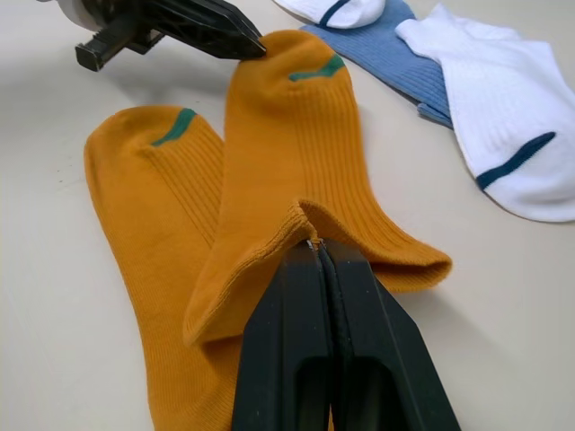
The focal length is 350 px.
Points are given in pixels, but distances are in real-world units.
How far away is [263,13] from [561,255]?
11.93 inches

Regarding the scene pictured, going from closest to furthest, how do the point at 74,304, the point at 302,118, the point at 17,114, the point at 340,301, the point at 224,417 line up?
the point at 340,301 < the point at 224,417 < the point at 74,304 < the point at 302,118 < the point at 17,114

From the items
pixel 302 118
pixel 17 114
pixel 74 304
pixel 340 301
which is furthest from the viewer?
pixel 17 114

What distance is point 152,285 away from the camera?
15.2 centimetres

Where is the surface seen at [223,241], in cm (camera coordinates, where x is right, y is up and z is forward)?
(-2.9, -1.2, 15.8)

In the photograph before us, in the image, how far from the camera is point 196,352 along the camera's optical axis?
0.438 feet

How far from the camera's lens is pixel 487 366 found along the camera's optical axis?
0.131m

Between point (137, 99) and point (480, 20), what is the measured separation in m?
0.292

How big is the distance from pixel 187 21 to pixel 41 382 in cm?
19.6

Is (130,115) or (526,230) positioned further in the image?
(130,115)

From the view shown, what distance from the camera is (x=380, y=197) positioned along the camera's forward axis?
0.608 feet

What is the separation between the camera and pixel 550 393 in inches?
4.89

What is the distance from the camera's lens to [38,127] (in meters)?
0.235

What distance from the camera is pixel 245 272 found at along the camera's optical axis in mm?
105

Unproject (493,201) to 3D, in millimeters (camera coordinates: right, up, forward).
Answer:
(106, 7, 180)

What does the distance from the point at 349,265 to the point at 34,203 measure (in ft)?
0.632

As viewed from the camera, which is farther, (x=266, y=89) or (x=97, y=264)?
(x=266, y=89)

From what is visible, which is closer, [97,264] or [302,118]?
[97,264]

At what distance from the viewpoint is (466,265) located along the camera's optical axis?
0.516ft

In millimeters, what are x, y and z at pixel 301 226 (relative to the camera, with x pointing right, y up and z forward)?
(4, -3, 94)

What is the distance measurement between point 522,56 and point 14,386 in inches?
12.89

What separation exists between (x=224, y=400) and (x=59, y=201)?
0.144 m

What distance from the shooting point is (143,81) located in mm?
262
